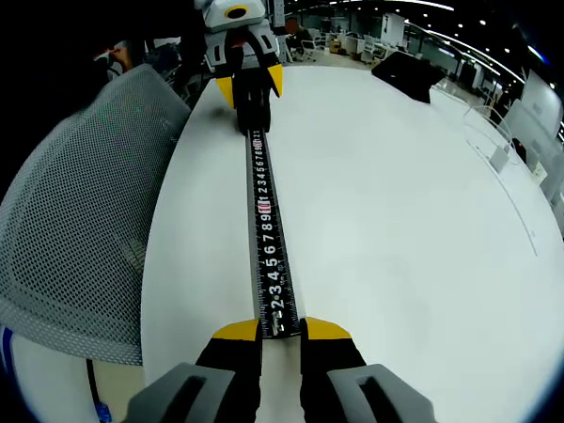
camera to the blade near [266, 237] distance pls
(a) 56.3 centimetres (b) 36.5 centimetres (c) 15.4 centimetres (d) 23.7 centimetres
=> c
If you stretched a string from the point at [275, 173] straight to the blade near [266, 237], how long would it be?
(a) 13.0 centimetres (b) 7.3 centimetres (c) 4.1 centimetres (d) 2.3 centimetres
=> b
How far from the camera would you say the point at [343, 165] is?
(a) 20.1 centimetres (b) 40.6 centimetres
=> a
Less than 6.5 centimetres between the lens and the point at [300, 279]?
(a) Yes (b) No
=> b
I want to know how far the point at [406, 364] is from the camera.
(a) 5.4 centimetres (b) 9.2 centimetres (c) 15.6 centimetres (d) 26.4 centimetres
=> b
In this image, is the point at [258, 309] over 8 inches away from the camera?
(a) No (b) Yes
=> a
